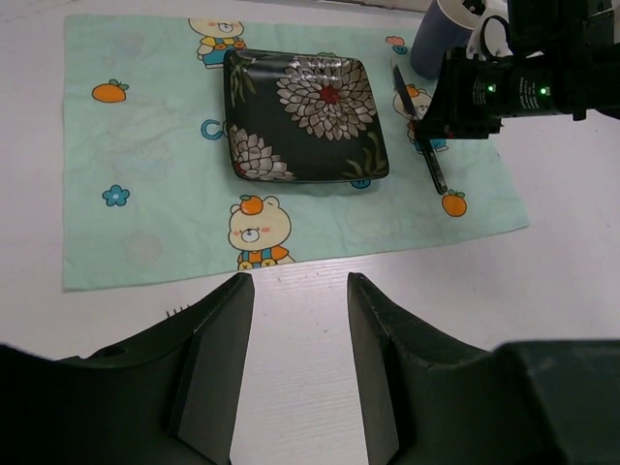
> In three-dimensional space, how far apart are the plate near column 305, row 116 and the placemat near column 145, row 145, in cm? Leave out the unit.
19.6
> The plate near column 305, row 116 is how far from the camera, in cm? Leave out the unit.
48.5
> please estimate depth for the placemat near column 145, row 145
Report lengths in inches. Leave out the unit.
16.8
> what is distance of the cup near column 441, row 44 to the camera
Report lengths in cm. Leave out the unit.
51.5
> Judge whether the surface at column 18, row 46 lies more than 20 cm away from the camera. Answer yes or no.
Yes.
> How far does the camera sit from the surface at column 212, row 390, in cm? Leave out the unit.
9.1
